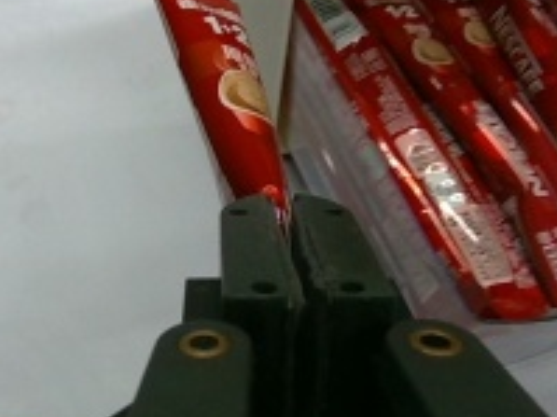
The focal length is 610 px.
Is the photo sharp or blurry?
Somewhat blurry and low resolution
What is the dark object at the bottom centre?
The gripper's jaws
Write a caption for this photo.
A dark gripper holds a red stick sachet beside a clear container of similar sachets.
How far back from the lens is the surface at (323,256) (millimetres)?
Approximately 88 millimetres.
